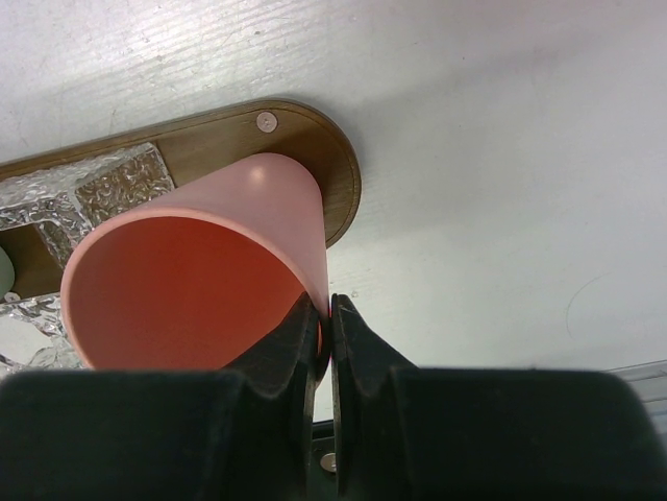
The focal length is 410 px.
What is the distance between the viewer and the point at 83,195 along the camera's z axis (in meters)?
0.174

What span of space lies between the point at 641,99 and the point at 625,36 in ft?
0.126

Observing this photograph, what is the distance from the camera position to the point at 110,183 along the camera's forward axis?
0.638 ft

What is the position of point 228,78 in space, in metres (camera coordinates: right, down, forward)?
(-0.061, -0.101, 0.241)

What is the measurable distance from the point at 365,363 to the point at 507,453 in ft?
0.172

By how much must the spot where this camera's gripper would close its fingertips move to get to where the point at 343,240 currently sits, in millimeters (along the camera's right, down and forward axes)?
(11, -25, 140)

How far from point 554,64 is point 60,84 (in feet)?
0.957

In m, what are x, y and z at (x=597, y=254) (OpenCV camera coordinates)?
(0.187, 0.004, 0.286)

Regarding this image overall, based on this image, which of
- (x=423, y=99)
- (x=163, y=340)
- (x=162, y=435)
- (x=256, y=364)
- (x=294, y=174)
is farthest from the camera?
(x=423, y=99)

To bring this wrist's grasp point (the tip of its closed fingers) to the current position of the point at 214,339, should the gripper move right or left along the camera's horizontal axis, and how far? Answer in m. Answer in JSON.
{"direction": "left", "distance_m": 0.048}

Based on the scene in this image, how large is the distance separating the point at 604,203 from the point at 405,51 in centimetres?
16.4

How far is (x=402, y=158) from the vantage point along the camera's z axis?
0.259 metres

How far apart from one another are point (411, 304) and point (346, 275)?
56 mm

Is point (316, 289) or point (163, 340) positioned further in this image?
point (163, 340)

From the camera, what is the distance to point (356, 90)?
0.791ft

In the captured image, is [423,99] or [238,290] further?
[423,99]

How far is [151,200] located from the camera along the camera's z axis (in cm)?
12.5

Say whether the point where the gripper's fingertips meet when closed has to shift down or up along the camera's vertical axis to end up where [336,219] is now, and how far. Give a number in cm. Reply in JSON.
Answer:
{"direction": "up", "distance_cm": 3.7}

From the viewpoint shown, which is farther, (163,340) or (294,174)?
(294,174)

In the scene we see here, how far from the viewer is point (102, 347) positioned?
142mm

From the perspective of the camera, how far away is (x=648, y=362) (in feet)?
1.089

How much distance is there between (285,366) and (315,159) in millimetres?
173

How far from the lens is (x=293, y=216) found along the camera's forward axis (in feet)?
0.482

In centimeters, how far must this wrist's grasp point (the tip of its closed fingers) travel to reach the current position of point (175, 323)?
6.7

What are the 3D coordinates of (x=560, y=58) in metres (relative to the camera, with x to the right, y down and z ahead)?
(0.129, -0.107, 0.228)

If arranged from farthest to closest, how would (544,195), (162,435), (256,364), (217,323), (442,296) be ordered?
(442,296), (544,195), (217,323), (256,364), (162,435)

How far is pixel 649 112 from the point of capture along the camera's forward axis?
23.9 cm
